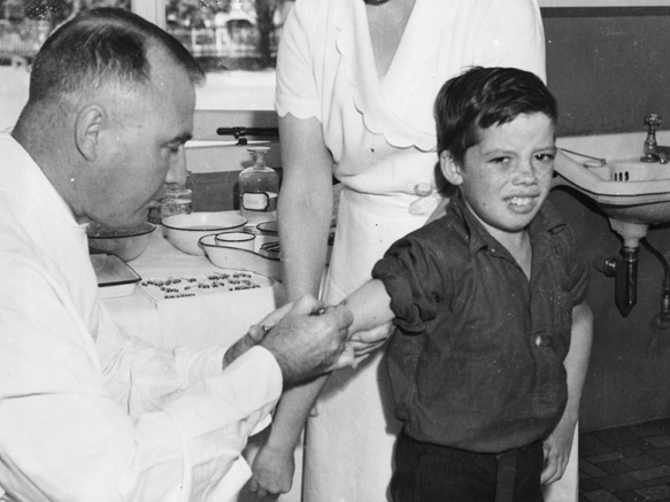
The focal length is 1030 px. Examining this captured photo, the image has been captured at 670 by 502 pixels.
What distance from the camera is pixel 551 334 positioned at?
7.02ft

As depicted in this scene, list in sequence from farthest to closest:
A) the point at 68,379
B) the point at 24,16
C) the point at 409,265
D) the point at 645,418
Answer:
the point at 645,418
the point at 24,16
the point at 409,265
the point at 68,379

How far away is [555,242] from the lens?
7.28ft

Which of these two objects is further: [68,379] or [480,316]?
[480,316]

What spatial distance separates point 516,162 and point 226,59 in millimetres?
2410

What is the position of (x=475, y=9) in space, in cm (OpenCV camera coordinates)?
(30, -52, 223)

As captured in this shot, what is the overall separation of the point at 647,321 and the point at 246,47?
7.20 ft

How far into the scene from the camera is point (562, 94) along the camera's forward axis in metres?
4.32

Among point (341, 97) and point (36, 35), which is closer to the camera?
point (341, 97)

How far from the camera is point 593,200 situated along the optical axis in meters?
3.99

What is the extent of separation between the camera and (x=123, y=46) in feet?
5.53

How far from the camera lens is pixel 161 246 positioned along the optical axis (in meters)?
3.31

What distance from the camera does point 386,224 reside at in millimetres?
2332

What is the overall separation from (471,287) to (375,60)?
0.57 meters

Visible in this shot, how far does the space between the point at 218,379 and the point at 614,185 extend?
2453 mm

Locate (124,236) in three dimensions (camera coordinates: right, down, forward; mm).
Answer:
(-620, -44, 3014)

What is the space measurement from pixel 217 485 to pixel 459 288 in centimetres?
67

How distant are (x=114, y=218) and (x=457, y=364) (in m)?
0.75

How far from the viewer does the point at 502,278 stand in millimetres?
2127

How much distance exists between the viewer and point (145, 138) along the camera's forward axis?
5.57 ft

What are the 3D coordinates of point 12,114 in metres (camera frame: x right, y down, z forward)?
(-1.26, -0.53, 3.99)

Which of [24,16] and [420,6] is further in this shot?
[24,16]

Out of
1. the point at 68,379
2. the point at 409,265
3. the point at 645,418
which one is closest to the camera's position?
the point at 68,379
